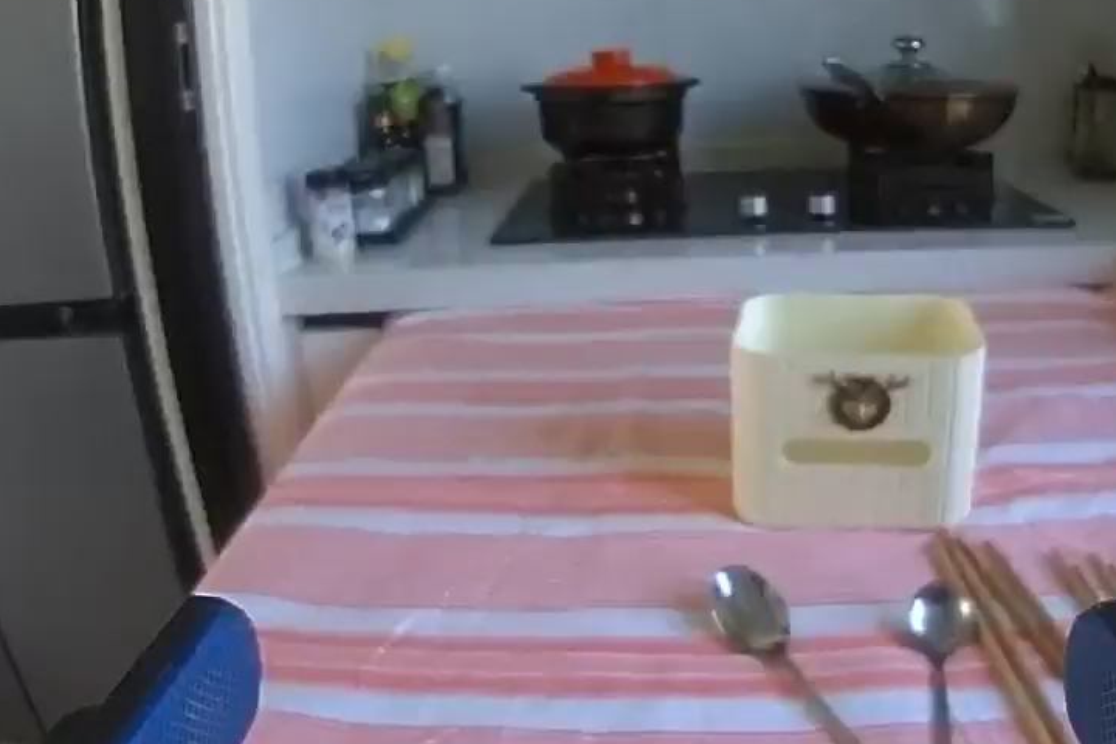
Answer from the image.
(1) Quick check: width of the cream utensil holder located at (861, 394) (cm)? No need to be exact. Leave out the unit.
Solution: 16
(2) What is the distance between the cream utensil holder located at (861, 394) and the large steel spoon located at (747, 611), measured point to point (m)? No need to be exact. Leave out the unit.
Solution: 0.16
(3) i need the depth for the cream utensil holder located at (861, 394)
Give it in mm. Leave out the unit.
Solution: 588
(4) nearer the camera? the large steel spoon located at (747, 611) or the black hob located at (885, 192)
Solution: large steel spoon
